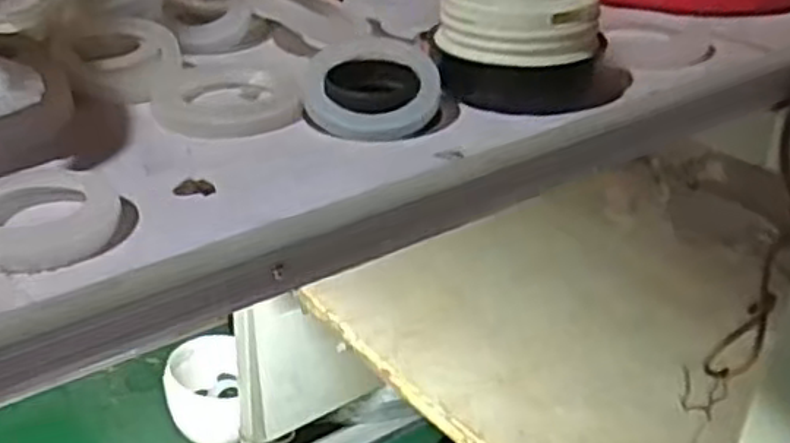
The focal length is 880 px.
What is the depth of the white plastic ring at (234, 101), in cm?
39.1
